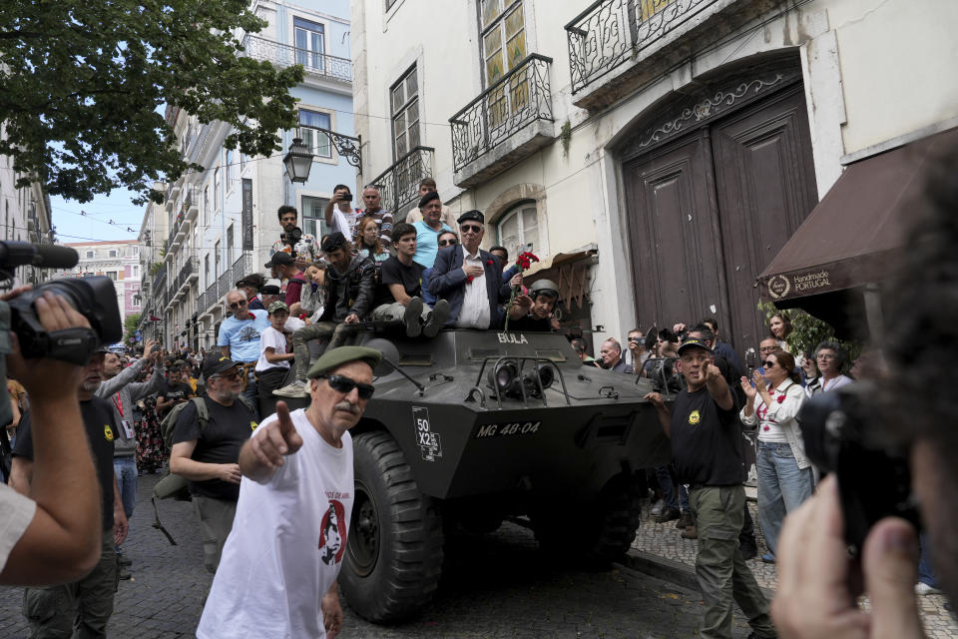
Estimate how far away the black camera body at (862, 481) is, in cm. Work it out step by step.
Edge pixels: (854, 383), (917, 529)
Physical size ~ 16.7 cm
Size in the image = sqrt((917 - 854)**2 + (529 - 383)**2) = 159 px
Focal length ~ 690 px
Depth = focal length * physical size / size in the image = 690 * 16.7 / 159 = 72.5 cm
